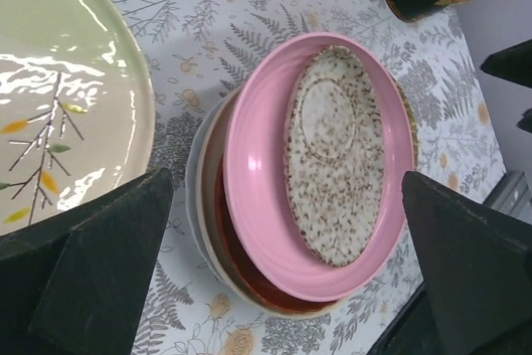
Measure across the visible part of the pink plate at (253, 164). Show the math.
Actual size ≈ 19.1 cm
Edges: (298, 296), (337, 35)
Size in pixels = √((337 - 298)² + (296 - 35)²) = 264 px
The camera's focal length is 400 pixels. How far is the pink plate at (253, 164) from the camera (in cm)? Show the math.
Depth = focal length × actual size / size in pixels = 400 × 19.1 / 264 = 28.9 cm
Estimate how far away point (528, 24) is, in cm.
65.8
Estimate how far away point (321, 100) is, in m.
0.313
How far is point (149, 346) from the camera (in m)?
0.282
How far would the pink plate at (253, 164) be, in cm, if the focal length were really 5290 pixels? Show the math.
Depth = focal length × actual size / size in pixels = 5290 × 19.1 / 264 = 382.7 cm
